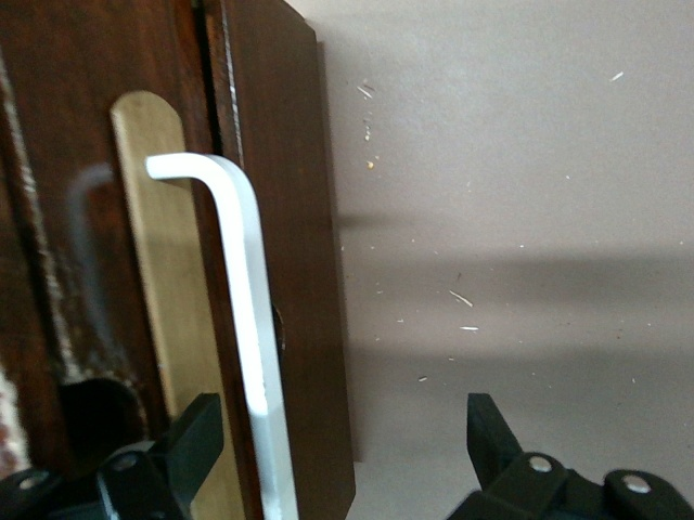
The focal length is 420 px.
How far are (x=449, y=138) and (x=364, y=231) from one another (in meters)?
0.079

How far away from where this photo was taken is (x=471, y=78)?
0.794 feet

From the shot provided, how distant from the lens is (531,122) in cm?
23.7

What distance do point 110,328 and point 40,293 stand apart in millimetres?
22

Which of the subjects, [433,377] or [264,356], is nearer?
[264,356]

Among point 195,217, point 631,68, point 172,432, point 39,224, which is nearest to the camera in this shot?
point 39,224

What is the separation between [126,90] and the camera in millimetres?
127

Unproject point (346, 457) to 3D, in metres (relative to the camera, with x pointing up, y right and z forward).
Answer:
(-0.140, -0.003, 0.302)

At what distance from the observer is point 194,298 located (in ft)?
0.492

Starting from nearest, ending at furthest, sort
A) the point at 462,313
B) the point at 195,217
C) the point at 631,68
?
the point at 195,217 < the point at 631,68 < the point at 462,313

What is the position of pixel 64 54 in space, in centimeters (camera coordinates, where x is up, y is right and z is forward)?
(5.6, -7.6, 11.1)

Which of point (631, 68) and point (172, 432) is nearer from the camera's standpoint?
point (172, 432)

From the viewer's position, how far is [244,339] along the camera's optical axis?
0.140 meters

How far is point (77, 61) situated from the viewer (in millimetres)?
114

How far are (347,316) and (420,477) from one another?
13.3cm

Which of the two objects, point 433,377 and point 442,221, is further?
point 433,377

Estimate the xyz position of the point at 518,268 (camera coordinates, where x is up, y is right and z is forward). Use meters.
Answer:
(-0.002, 0.103, 0.257)

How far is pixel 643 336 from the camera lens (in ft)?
0.800

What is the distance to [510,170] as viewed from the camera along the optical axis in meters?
0.246

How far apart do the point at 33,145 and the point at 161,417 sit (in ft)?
0.286

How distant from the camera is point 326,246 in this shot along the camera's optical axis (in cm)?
26.7

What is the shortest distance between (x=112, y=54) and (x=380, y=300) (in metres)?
0.208

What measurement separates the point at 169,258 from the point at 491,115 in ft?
0.640
